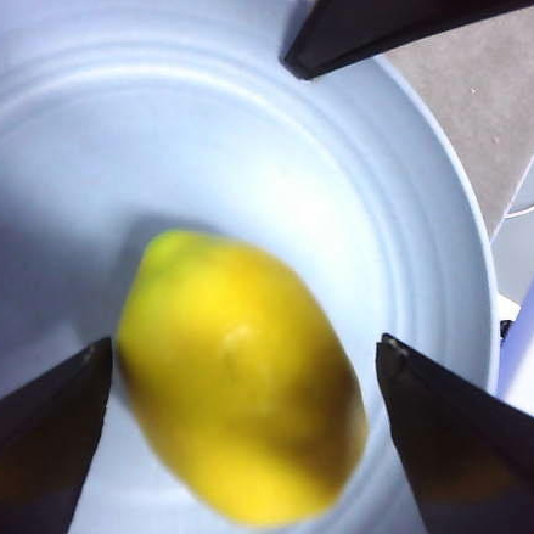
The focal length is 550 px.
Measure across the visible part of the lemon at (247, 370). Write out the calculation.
Real size ~ 5.4 cm
Edge pixels: (141, 428), (331, 326)
Size in the image = sqrt((331 - 141)**2 + (428 - 326)**2) = 216 px
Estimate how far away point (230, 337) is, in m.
0.127
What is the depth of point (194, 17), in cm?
19.4
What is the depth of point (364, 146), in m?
0.209
